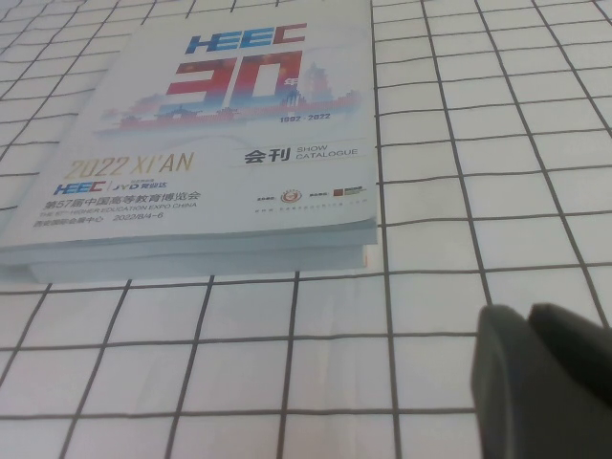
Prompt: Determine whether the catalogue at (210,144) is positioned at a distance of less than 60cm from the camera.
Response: Yes.

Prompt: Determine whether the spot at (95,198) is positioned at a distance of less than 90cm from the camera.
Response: Yes.

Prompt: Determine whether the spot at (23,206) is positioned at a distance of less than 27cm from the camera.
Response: No.

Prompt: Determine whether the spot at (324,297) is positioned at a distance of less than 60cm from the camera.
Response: Yes.

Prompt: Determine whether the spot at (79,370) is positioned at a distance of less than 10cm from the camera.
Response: No.

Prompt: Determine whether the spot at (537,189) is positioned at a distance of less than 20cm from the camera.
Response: No.

